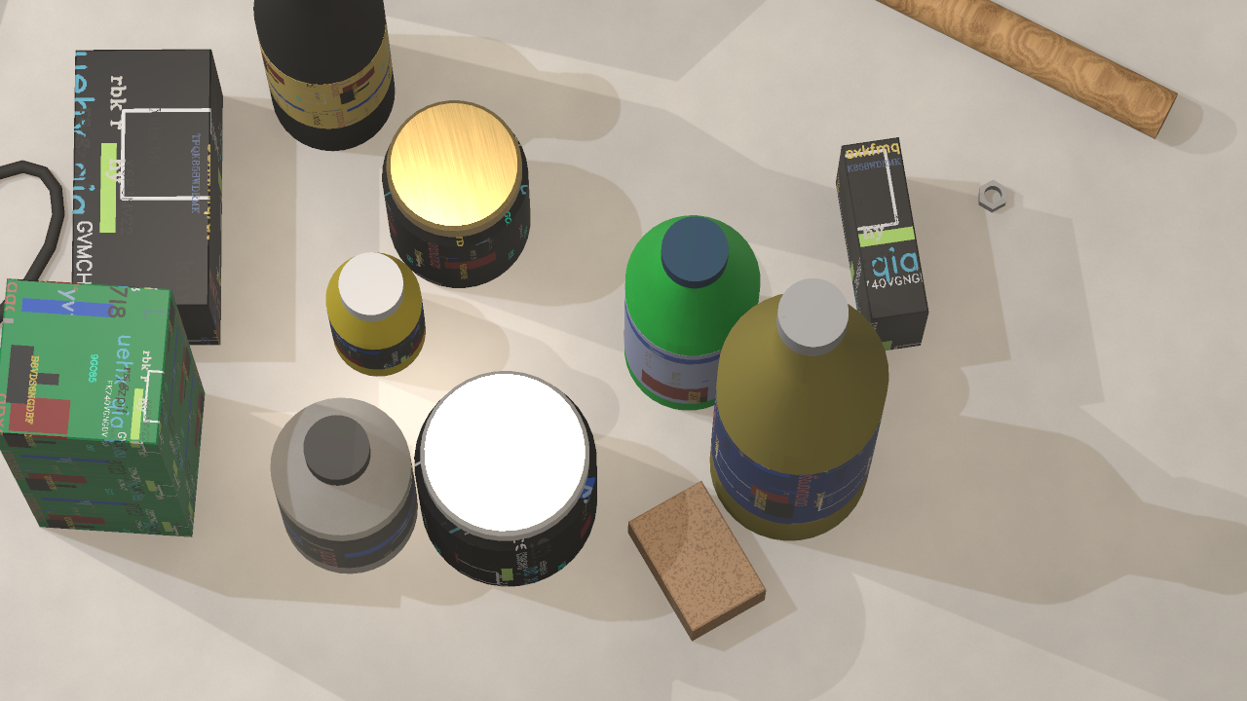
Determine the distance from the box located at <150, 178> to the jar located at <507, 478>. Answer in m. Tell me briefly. About 0.23 metres apart.
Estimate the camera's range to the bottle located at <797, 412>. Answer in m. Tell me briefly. Looks like 2.34 metres.
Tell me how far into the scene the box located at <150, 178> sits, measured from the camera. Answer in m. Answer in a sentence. It's 2.50 metres away.
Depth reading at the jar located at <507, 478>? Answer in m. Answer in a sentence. I'd estimate 2.44 metres.
